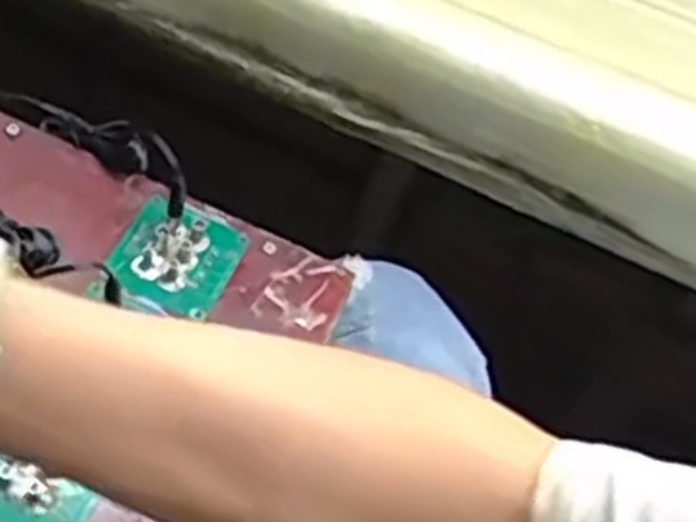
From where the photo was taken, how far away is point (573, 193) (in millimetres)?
629

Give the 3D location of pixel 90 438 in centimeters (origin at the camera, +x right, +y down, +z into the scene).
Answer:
(-8.0, 5.5, 32.4)

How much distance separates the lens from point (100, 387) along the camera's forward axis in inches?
12.56

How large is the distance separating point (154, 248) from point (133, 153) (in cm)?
6.4

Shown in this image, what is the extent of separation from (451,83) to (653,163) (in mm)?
117

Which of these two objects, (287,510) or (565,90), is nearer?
(287,510)

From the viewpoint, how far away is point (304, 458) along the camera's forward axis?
342 mm

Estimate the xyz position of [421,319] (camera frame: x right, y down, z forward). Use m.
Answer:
(0.043, 0.035, 0.660)

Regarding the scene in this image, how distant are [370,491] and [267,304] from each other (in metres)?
0.23

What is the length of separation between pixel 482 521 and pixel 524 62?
13.13 inches

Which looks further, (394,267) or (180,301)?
(394,267)

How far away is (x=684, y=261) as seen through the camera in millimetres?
626

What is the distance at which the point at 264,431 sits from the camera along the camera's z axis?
13.29 inches

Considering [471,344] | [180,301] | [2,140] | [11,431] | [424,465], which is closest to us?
[11,431]

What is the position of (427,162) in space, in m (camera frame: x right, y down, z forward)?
(0.046, -0.059, 0.654)

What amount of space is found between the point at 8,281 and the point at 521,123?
14.77 inches

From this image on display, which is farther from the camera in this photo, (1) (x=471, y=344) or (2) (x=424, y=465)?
(1) (x=471, y=344)

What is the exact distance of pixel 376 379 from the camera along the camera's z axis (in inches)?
14.53

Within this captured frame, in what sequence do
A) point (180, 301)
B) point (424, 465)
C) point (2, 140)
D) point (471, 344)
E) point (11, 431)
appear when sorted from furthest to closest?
1. point (471, 344)
2. point (2, 140)
3. point (180, 301)
4. point (424, 465)
5. point (11, 431)

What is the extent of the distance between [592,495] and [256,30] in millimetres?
394

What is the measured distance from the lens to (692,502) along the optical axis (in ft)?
1.14

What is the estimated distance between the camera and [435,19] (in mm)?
629

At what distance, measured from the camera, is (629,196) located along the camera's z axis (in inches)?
24.33
